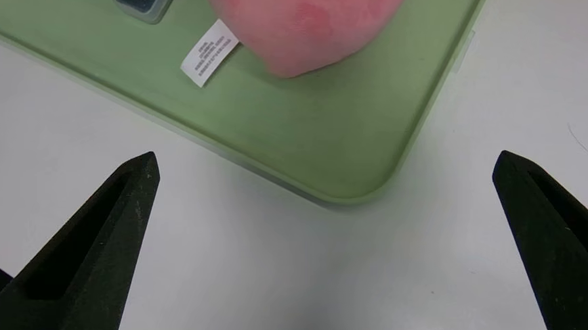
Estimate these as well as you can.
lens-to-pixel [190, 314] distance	269mm
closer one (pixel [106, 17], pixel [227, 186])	pixel [227, 186]
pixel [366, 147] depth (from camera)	273mm
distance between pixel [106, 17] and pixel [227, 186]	162mm
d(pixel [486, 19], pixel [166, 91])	215mm
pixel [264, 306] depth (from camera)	262mm
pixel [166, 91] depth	305mm
